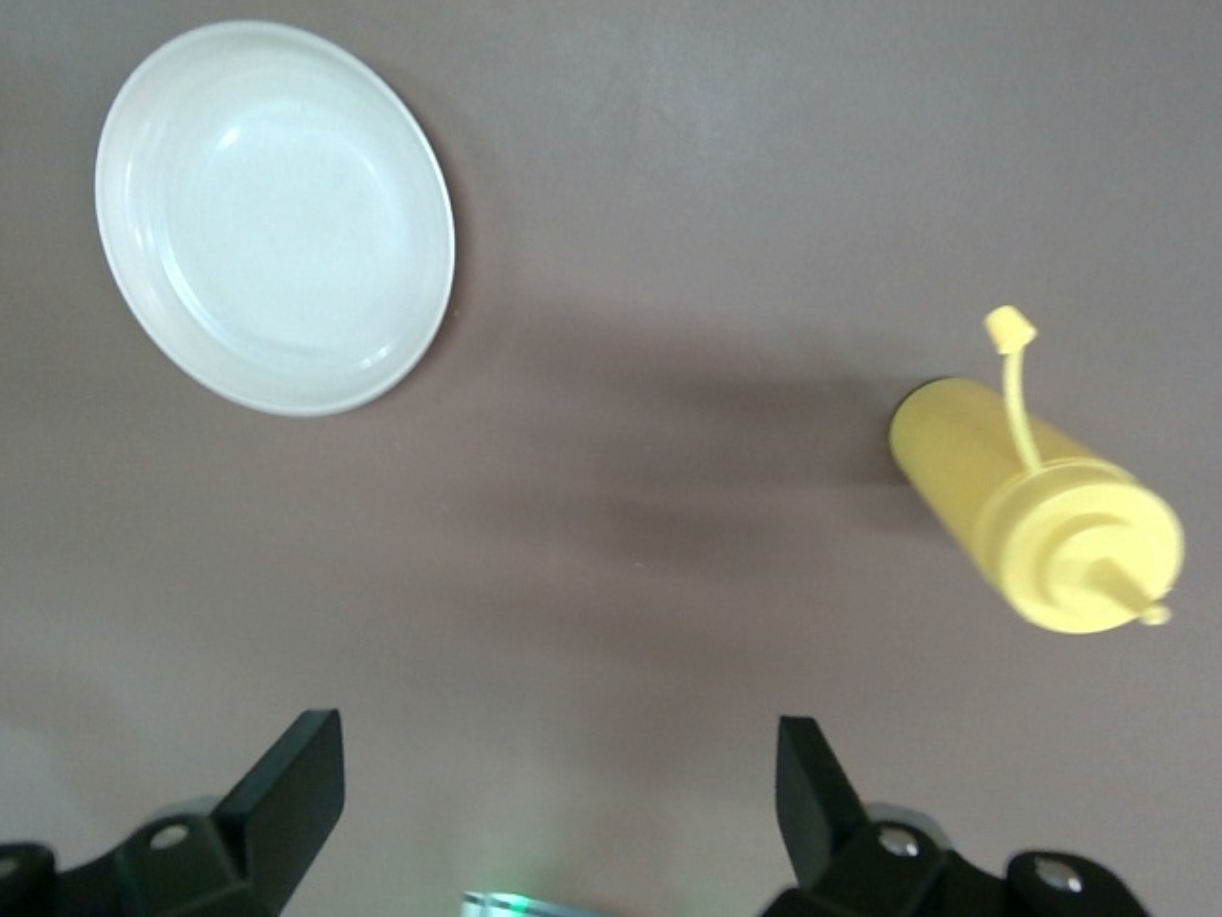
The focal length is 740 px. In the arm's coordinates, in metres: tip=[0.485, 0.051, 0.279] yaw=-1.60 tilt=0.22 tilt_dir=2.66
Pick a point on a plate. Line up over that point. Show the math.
Plate: pixel (277, 218)
Spot straight below the gripper: (639, 415)
Gap right in the image: about -0.202 m
Gap up in the image: about 0.111 m
Image right, in the arm's axes = (cos(yaw), sin(yaw)) = (cos(-1.60), sin(-1.60)) = (-0.029, -1.000)
Image up, in the arm's axes = (-sin(yaw), cos(yaw)) = (1.000, -0.029)
Move = gap right * image right + gap up * image up = -0.202 * (-0.029, -1.000) + 0.111 * (1.000, -0.029) = (0.117, 0.199) m
Goal = tip + move = (0.485, 0.051) + (0.117, 0.199) = (0.602, 0.250) m
Length of the move = sqrt(0.117^2 + 0.199^2) = 0.231 m
Lined up to begin with (within 0.02 m)? 0.231 >= 0.02, so no
